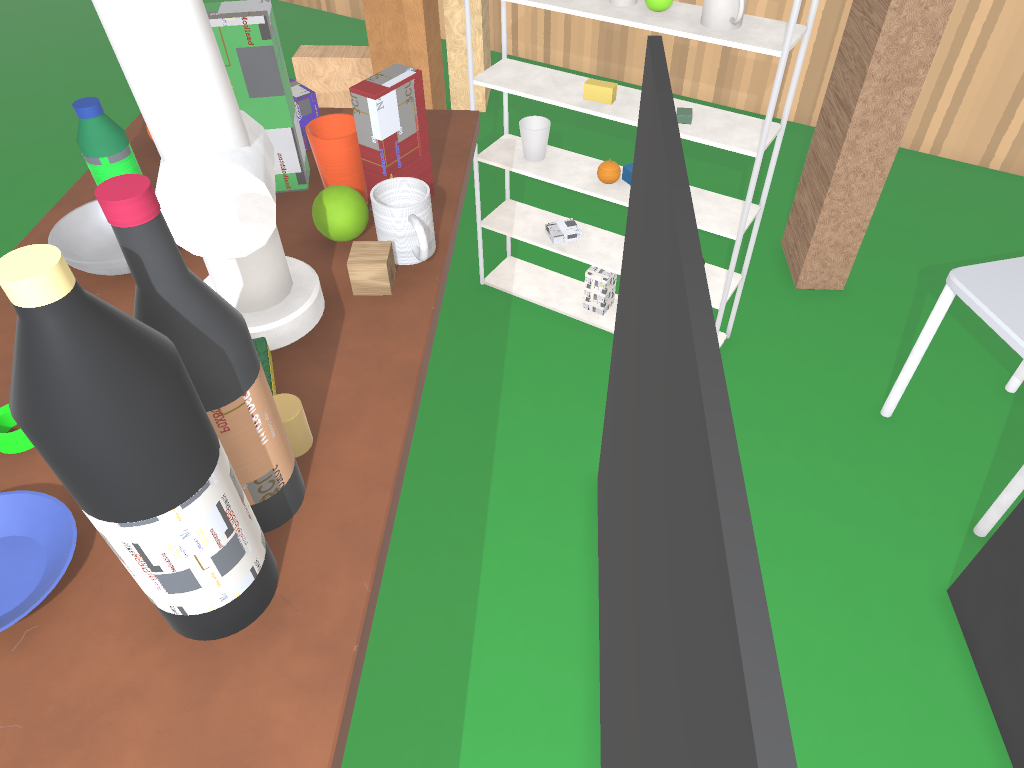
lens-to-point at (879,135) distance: 1.946 metres
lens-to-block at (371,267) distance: 0.796 metres
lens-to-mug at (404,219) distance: 0.819 metres
